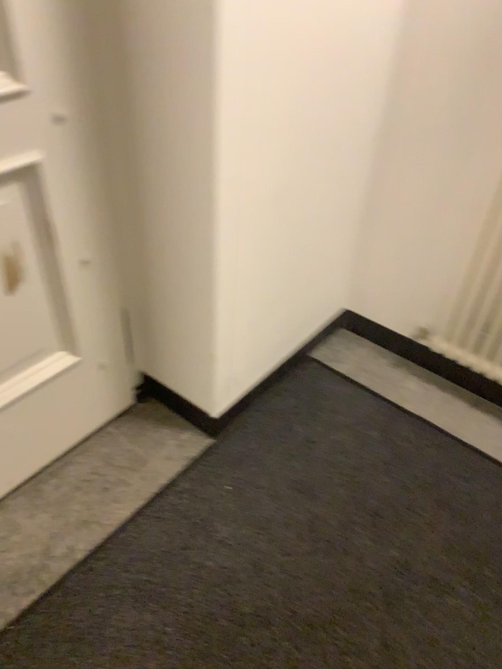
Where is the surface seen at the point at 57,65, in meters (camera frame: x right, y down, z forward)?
(-0.38, -0.52, 1.10)

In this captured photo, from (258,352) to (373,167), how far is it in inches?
27.9

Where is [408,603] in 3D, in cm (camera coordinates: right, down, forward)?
(39, 68, 136)

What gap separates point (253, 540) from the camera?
1.47 metres

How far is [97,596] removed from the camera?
1.34 m

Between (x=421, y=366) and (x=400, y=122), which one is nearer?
(x=400, y=122)

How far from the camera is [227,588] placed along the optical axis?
4.47 ft

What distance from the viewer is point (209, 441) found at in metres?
1.72

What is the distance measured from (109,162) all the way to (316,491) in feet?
3.48

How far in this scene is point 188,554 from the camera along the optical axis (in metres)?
1.43

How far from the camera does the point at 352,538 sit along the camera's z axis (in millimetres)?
1483

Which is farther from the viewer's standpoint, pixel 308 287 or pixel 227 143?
pixel 308 287

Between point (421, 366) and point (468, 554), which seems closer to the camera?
point (468, 554)

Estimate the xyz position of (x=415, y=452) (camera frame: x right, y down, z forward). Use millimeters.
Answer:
(516, 389, 1715)

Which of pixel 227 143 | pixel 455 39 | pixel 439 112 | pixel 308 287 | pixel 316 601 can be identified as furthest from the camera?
pixel 308 287

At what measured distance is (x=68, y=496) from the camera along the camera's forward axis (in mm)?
1553

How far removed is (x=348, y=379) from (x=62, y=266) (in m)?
1.07

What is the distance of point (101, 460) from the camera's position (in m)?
1.66

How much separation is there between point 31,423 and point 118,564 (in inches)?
17.3

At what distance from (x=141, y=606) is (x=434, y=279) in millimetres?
1306

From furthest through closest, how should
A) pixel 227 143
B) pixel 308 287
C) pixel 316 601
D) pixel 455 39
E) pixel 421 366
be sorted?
pixel 421 366, pixel 308 287, pixel 455 39, pixel 316 601, pixel 227 143

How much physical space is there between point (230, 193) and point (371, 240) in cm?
80

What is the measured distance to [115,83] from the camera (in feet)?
4.06
